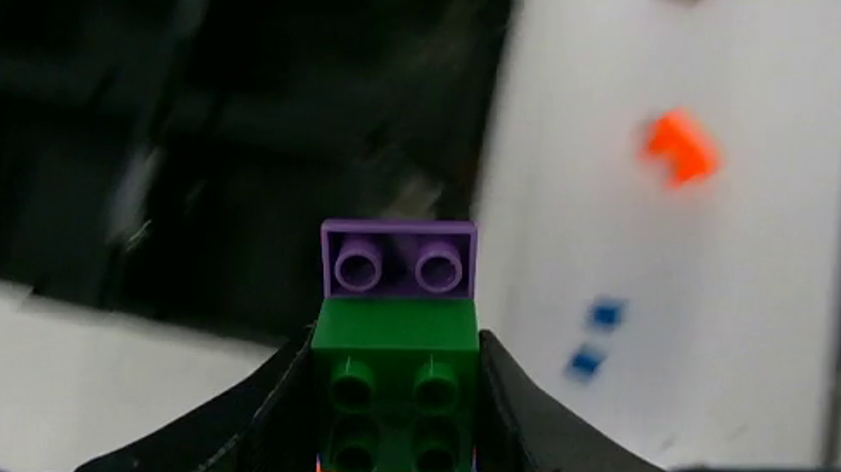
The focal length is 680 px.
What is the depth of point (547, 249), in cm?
41.9
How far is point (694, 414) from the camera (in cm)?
39.7
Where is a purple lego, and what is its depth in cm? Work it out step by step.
Location: (379, 258)
Endpoints: (323, 257), (474, 260)
Apparent size = sqrt((474 - 323)^2 + (260 - 257)^2) = 151 px
Physical size: about 3.1 cm
Distance from the camera = focal length * physical size / apparent size = 680 * 3.1 / 151 = 14.0 cm
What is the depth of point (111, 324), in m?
0.420
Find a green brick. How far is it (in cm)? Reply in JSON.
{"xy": [395, 360], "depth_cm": 12.7}
